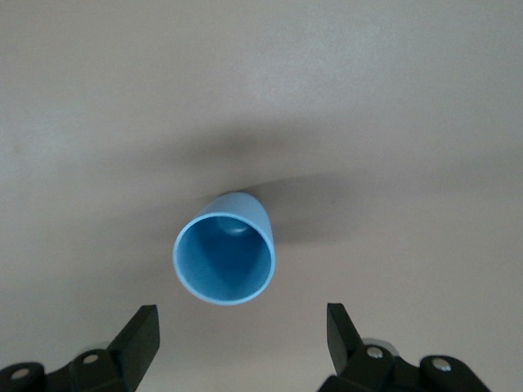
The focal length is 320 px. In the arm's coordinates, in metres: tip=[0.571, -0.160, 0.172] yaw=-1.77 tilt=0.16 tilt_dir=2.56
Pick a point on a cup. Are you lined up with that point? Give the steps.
Cup: at (225, 256)
Spot straight below the gripper: (261, 208)
Offset right in the picture ~ -0.034 m
Offset up in the picture ~ -0.038 m
Picture right, in the arm's axes = (cos(yaw), sin(yaw)) = (cos(-1.77), sin(-1.77)) = (-0.198, -0.980)
Picture up, in the arm's axes = (-sin(yaw), cos(yaw)) = (0.980, -0.198)
Move = offset right * picture right + offset up * picture up = -0.034 * (-0.198, -0.980) + (-0.038) * (0.980, -0.198) = (-0.031, 0.041) m
Goal = tip + move = (0.571, -0.160) + (-0.031, 0.041) = (0.540, -0.119) m
Distance to move = sqrt((-0.031)**2 + 0.041**2) = 0.051 m
Lined up (within 0.02 m)? 0.051 >= 0.02, so no
